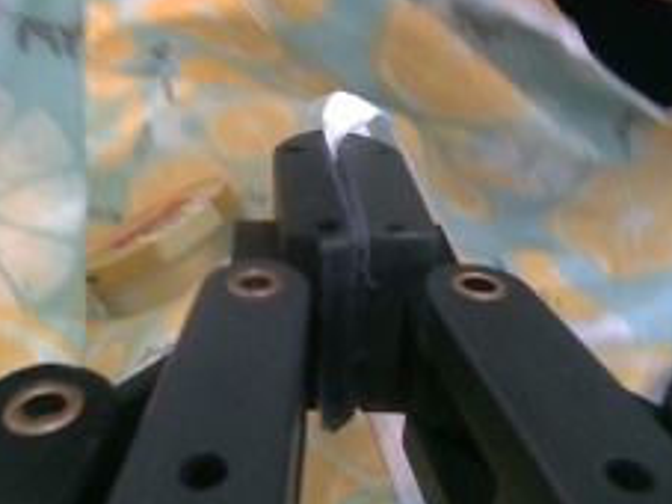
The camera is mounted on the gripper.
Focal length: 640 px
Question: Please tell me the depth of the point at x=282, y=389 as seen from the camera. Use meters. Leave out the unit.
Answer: 0.064

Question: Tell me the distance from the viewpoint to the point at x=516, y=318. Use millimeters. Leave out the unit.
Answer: 78

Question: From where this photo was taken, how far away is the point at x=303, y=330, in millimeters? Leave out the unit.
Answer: 75

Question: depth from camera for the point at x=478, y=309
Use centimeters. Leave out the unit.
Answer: 7.9

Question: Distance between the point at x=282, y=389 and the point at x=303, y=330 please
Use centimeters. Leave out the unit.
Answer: 1.1

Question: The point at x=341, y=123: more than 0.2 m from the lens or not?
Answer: No

